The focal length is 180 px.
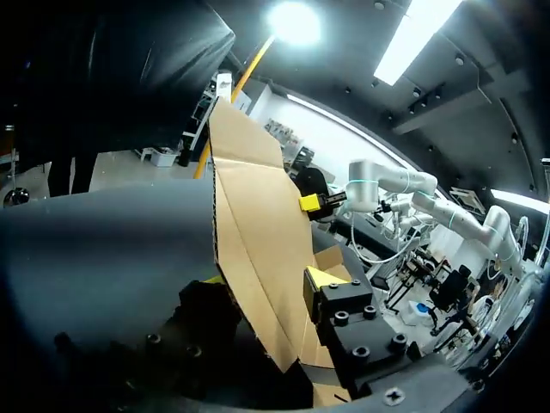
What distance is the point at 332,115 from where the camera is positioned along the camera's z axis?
431.3 centimetres

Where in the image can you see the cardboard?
(250, 198)

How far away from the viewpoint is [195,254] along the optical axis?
27.3cm

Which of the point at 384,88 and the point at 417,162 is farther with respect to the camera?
the point at 417,162

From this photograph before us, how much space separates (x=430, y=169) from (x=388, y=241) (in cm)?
428.0

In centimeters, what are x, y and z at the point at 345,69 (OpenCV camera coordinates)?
(140.0, -270.7, 278.4)

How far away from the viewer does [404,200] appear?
1267 mm

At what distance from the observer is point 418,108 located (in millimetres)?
2304

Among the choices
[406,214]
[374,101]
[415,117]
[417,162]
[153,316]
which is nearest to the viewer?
[153,316]

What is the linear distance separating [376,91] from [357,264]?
13.106 feet

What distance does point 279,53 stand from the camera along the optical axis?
3.17m

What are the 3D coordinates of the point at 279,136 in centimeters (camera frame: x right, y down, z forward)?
(9.2, -183.6, 486.0)

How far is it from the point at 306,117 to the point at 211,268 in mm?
5139

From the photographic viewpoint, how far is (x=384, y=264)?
5.587 ft

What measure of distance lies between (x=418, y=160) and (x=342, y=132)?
2406 mm

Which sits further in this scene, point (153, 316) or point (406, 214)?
point (406, 214)

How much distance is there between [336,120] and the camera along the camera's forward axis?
171.69 inches

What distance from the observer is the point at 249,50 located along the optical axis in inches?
122.84
